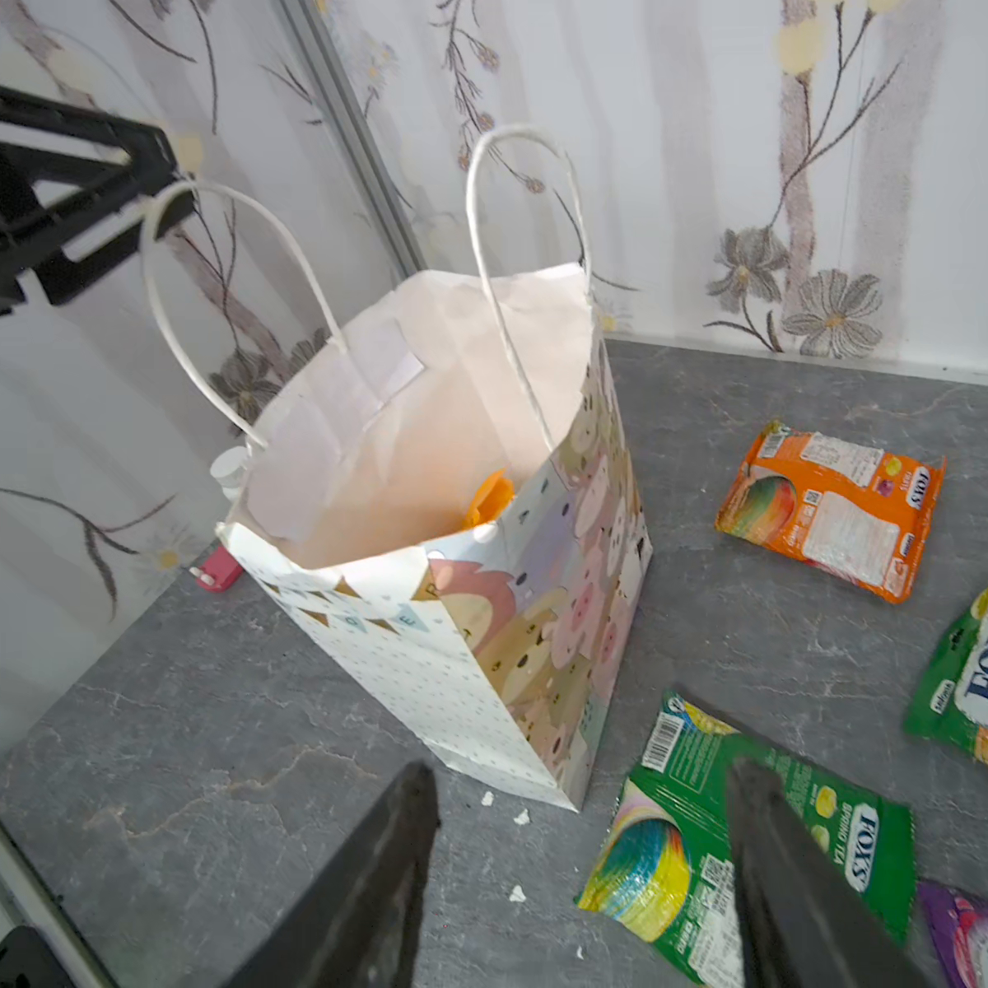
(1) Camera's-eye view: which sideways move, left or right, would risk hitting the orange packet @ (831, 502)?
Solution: Right.
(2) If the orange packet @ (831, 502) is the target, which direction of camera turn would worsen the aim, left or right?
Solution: Left.
